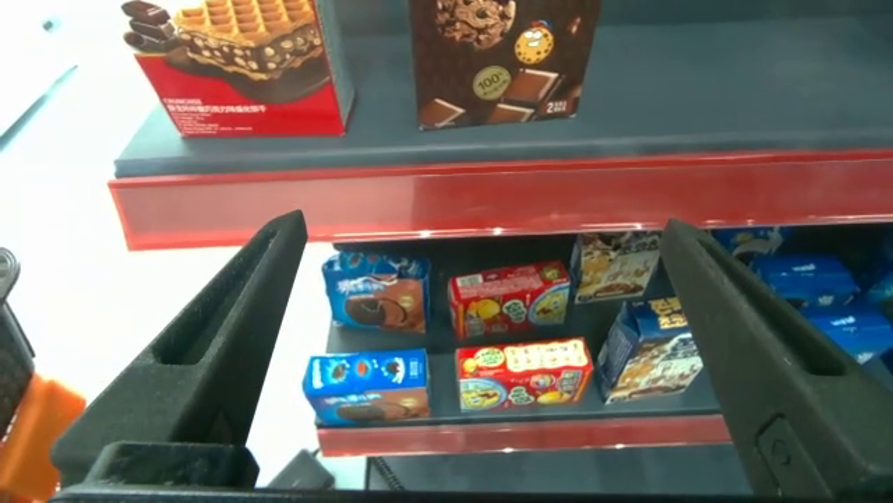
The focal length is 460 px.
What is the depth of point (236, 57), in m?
0.206
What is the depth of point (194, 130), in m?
0.234
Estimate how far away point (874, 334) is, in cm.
43.0
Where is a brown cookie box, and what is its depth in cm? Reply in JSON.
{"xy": [505, 56], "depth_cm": 21.6}
